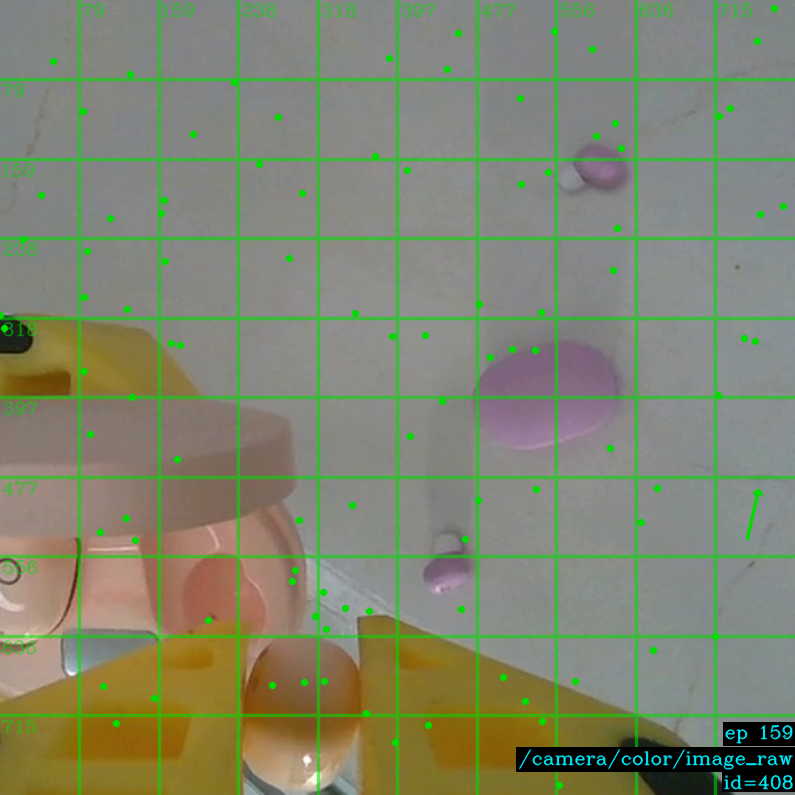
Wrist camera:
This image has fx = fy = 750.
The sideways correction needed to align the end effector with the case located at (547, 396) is 4 in right.
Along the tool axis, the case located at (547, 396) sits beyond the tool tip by 8 in.
